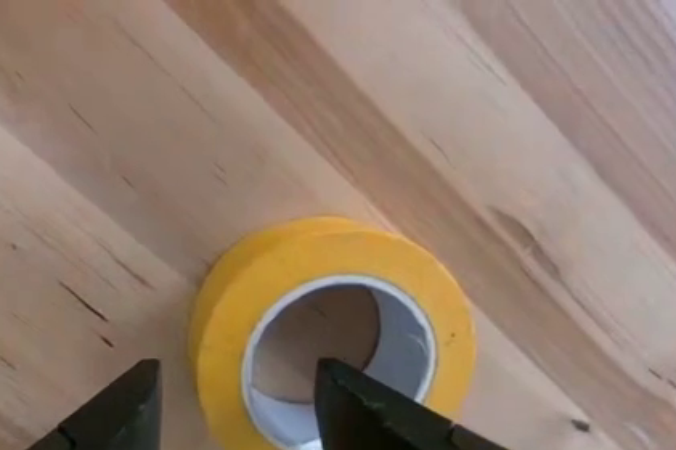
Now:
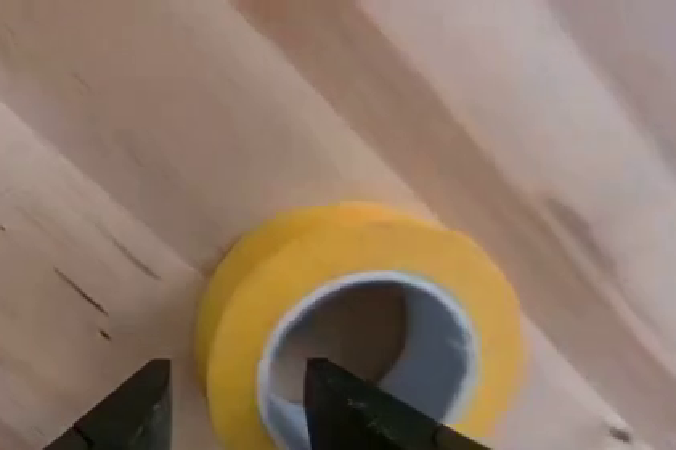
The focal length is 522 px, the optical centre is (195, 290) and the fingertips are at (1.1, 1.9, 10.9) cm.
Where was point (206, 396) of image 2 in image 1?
[197, 394]
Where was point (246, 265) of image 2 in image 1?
[230, 274]
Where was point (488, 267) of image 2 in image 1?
[437, 271]
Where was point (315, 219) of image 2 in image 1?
[290, 231]
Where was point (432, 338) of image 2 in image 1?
[398, 334]
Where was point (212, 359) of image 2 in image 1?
[202, 358]
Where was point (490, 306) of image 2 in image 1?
[444, 306]
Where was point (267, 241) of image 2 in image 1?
[249, 252]
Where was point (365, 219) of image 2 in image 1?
[334, 230]
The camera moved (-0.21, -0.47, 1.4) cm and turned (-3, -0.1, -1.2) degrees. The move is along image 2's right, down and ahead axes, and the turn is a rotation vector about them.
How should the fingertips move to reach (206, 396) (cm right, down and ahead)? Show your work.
Match in image 1: (197, 394)
Lens distortion: small
Corrected for the turn = (197, 394) rotated by (3, 0.1, 1.2) degrees = (196, 366)
Parallax in y = 366 - 396 = -30 px
Pixels from centre = 366 - 290 = 76 px
Depth = (focal length * move down - pixels from centre * move ahead) / parallax = (522 * (-0.47) - 76 * 1.4) / (-30) = (-245.34 - 106.4) / (-30) = -351.74 / (-30) = 11.7 cm
Right of the camera = (x - centre x) * depth / focal length = (206 - 195) * 11.7 / 522 = 0.2 cm
Down from the camera = (y - centre y) * depth / focal length = (396 - 290) * 11.7 / 522 = 2.4 cm
Offset = (right, down, depth) - fingertips = (0.2, 2.4, 11.7) - (1.1, 1.9, 10.9) = (-0.9, 0.5, 0.8) cm
Between the fingers? maybe
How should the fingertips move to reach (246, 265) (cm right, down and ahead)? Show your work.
Match in image 1: (230, 274)
Lens distortion: small
Corrected for the turn = (230, 274) rotated by (3, 0.1, 1.2) degrees = (232, 247)
Parallax in y = 247 - 265 = -18 px
Pixels from centre = 247 - 290 = -43 px
Depth = (focal length * move down - pixels from centre * move ahead) / parallax = (522 * (-0.47) - (-43) * 1.4) / (-18) = (-245.34 - (-60.2)) / (-18) = -185.14 / (-18) = 10.3 cm
Right of the camera = (x - centre x) * depth / focal length = (246 - 195) * 10.3 / 522 = 1.0 cm
Down from the camera = (y - centre y) * depth / focal length = (265 - 290) * 10.3 / 522 = -0.5 cm
Offset = (right, down, depth) - fingertips = (1.0, -0.5, 10.3) - (1.1, 1.9, 10.9) = (-0.1, -2.4, -0.6) cm
Between the fingers? no
